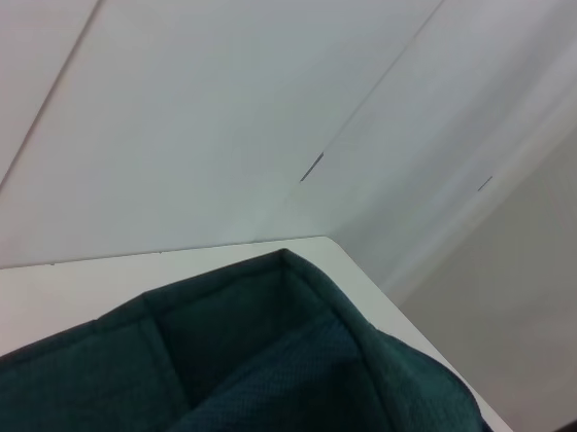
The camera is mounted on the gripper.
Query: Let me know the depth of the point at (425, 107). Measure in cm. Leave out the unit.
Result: 83.0
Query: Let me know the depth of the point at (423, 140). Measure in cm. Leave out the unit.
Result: 92.2
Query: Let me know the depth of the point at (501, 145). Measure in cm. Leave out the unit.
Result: 123.5
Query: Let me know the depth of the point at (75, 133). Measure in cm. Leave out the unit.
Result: 43.8
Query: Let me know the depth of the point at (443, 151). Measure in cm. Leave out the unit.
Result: 102.4
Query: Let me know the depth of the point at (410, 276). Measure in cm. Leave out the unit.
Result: 164.6
